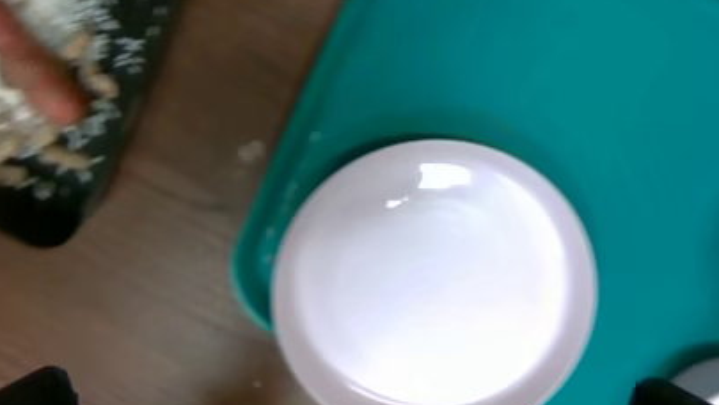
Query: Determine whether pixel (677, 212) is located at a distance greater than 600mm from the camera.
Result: nope
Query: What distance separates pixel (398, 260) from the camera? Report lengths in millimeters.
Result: It's about 351mm away.
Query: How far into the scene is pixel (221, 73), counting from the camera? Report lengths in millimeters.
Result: Close to 336mm.
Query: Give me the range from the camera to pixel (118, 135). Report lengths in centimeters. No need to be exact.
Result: Its depth is about 35cm.
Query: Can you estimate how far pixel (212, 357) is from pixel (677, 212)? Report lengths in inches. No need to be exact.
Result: Best guess: 12in.
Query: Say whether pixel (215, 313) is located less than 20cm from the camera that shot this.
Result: nope
